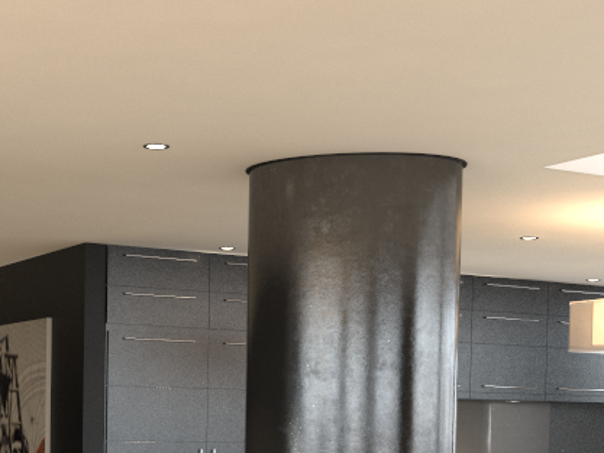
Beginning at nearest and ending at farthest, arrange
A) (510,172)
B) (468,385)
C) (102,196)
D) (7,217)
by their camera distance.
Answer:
(510,172) < (102,196) < (7,217) < (468,385)

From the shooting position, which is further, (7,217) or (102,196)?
(7,217)

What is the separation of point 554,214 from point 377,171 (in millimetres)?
1824

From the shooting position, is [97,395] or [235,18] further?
[97,395]

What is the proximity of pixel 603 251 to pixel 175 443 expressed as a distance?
286cm

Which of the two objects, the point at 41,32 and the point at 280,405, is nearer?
the point at 41,32

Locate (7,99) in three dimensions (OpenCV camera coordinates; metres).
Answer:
(-0.99, -0.43, 4.38)

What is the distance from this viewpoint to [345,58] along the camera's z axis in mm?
3959

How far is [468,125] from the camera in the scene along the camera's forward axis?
482cm

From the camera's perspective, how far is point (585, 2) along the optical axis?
11.4ft

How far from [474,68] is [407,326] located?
140 centimetres

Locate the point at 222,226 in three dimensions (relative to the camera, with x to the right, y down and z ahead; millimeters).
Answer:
(-440, 0, 7175)

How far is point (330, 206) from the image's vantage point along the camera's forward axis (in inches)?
207

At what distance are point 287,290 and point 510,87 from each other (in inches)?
54.7

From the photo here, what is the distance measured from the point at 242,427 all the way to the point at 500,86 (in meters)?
4.38

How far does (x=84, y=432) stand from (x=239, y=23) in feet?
14.8

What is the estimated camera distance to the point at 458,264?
5.39 m

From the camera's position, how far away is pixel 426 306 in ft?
17.2

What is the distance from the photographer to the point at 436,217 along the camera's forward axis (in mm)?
5301

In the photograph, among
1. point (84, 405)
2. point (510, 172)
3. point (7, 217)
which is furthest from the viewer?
point (84, 405)

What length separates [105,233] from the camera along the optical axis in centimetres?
744

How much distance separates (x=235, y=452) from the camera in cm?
814

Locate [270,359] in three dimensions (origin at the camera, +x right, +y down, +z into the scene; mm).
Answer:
(-128, 543, 5295)
